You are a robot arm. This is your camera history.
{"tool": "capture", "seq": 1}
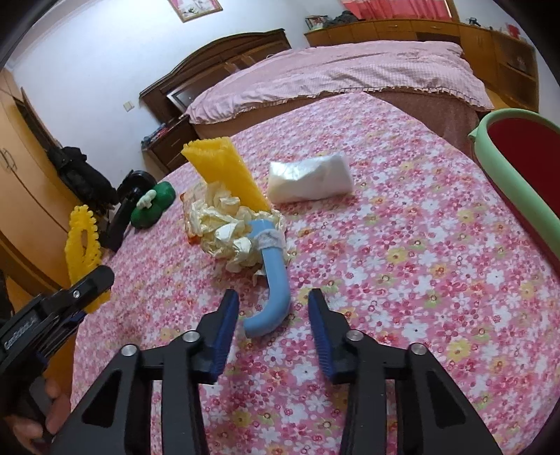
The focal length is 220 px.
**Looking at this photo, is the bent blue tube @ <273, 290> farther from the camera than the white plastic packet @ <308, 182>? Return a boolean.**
False

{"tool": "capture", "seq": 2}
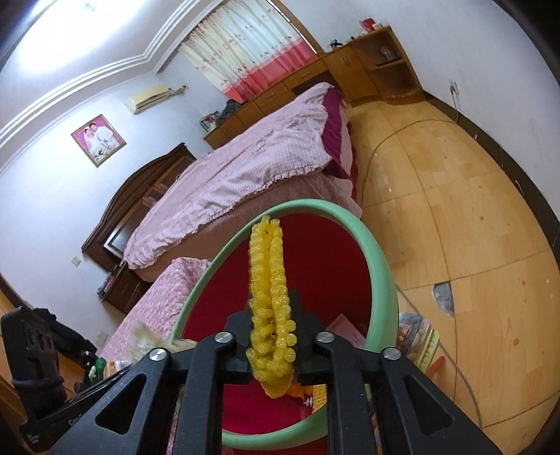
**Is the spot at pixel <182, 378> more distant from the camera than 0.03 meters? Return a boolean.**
True

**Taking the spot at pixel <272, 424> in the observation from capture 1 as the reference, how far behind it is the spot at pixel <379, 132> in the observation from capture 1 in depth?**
Roughly 0.110 meters

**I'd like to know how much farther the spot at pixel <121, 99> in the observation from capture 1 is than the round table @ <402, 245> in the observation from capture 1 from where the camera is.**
Roughly 1.160 meters

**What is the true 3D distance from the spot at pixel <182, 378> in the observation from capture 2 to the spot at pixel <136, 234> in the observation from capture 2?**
Roughly 2.259 meters

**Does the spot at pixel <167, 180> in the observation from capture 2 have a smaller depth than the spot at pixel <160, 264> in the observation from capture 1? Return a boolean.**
False

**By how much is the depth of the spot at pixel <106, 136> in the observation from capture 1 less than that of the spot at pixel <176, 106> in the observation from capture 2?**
1.560 meters

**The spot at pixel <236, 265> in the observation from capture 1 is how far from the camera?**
Roughly 0.137 meters

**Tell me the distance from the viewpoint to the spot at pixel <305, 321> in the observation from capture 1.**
Roughly 0.117 meters

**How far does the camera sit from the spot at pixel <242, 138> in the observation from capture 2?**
Roughly 1.823 meters

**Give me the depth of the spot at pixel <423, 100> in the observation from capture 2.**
Roughly 1.360 meters

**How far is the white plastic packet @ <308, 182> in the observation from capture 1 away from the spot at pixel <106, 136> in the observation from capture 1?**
Roughly 2.129 meters

